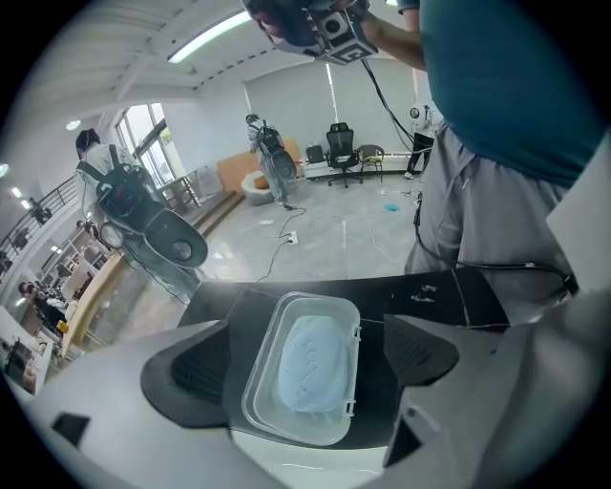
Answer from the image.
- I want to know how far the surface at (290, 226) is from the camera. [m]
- about 1.759 meters
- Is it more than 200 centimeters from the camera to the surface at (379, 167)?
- yes
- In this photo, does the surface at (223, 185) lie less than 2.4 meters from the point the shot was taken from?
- no
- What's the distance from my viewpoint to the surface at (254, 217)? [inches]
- about 86.4 inches
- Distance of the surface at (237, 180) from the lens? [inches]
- about 122.0 inches
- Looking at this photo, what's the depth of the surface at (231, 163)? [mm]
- about 2846 millimeters
